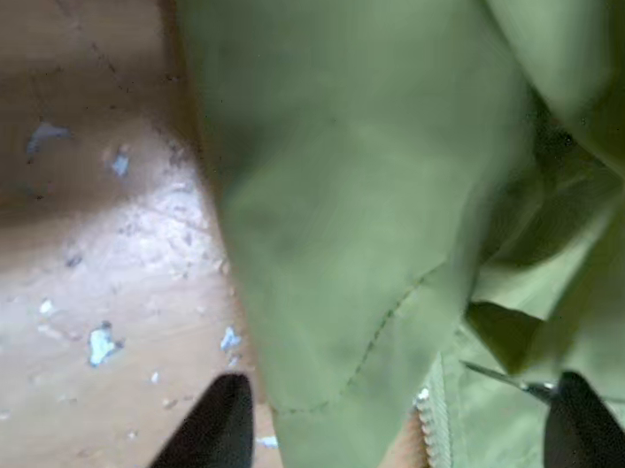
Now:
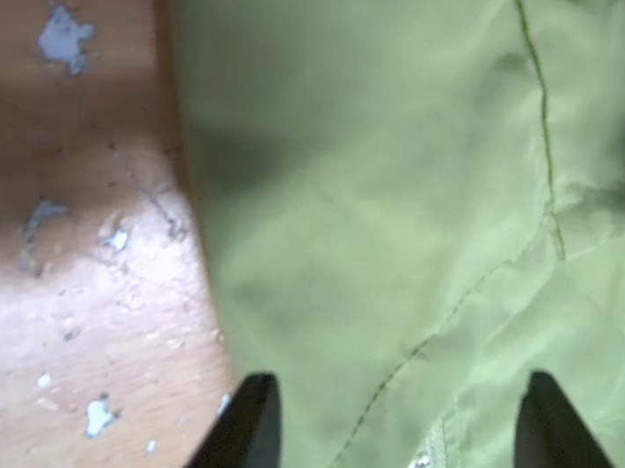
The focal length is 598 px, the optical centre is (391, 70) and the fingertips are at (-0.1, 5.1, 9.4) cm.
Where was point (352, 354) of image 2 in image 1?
[361, 280]
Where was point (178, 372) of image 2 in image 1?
[181, 303]
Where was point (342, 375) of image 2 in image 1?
[351, 301]
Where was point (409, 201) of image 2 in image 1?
[408, 125]
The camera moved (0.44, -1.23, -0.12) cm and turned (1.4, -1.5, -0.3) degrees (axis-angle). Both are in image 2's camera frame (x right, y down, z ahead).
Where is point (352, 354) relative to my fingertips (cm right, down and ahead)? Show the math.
Same point in image 1: (361, 280)
Lens distortion: small, but non-square pixels can throw off triangulation
Depth by eye ≈ 14.8 cm
Right of the camera ≈ -1.0 cm
Down from the camera ≈ 6.6 cm
Offset = (right, down, depth) - fingertips = (-1.0, 6.6, 14.8) - (-0.1, 5.1, 9.4) = (-0.9, 1.5, 5.4) cm
Between the fingers? no
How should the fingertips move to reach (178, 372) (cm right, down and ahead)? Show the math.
Same point in image 1: (181, 303)
Lens distortion: small
With the camera's turn undone = (181, 303) rotated by (-1.4, 1.5, 0.3) degrees = (195, 317)
Parallax in y = 317 - 372 = -55 px
Pixels from centre = 317 - 70 = 247 px
Depth = (focal length * move down - pixels from centre * move ahead) / parallax = (598 * (-1.23) - 247 * (-0.12)) / (-55) = (-735.54 - (-29.64)) / (-55) = -705.9 / (-55) = 12.8 cm
Right of the camera ≈ -4.6 cm
Down from the camera ≈ 6.1 cm
Offset = (right, down, depth) - fingertips = (-4.6, 6.1, 12.8) - (-0.1, 5.1, 9.4) = (-4.5, 1.0, 3.4) cm
Between the fingers? no
